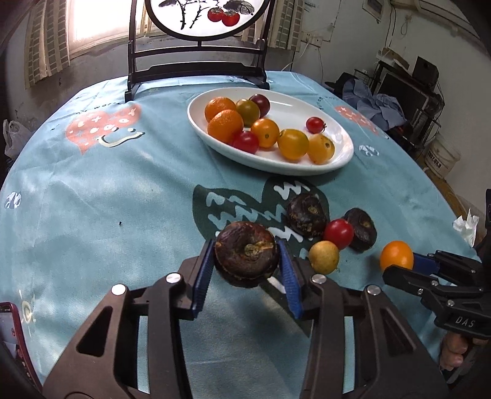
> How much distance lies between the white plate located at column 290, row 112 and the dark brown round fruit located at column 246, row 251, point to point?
31.3 centimeters
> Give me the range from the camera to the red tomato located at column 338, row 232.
15.0 centimeters
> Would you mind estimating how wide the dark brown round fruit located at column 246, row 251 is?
3.8 centimeters
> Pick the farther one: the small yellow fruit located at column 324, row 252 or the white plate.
the white plate
